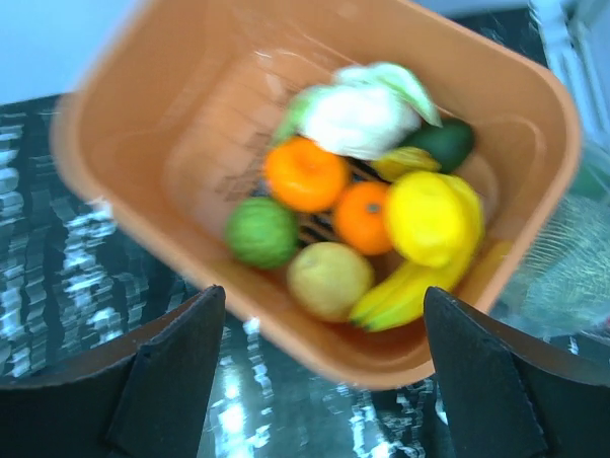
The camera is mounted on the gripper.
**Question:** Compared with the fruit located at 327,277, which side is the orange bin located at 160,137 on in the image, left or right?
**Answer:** left

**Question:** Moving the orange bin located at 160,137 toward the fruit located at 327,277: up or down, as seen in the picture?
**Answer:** down

